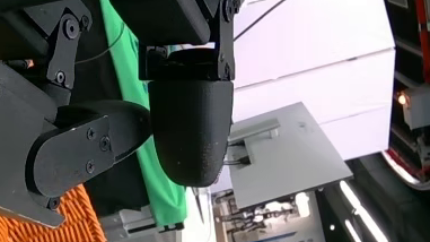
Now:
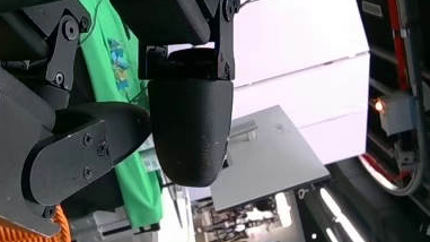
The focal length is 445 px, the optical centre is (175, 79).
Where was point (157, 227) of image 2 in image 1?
[181, 226]
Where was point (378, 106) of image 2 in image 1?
[402, 100]
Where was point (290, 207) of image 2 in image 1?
[309, 198]
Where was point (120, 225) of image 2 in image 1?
[145, 223]
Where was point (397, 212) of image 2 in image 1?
[419, 206]
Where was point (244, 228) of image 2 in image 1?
[262, 219]
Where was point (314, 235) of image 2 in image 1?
[332, 227]
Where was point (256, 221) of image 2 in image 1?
[275, 212]
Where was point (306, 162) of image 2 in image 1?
[327, 161]
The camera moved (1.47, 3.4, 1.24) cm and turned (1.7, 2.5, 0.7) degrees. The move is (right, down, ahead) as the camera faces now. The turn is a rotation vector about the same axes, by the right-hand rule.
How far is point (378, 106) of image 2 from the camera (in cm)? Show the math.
Match in image 1: (402, 100)
Lens distortion: small
Without the rotation = (402, 100) rotated by (-1.7, -2.5, -0.7) degrees = (379, 110)
Disparity in y = 110 - 106 = 4 px, too small to triangulate
Depth by eye: about 416.7 cm
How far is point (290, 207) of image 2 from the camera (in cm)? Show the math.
Match in image 1: (309, 198)
Lens distortion: small
Without the rotation = (309, 198) rotated by (-1.7, -2.5, -0.7) degrees = (291, 209)
Disparity in y = 209 - 207 = 2 px, too small to triangulate
Depth by eye: about 443.4 cm
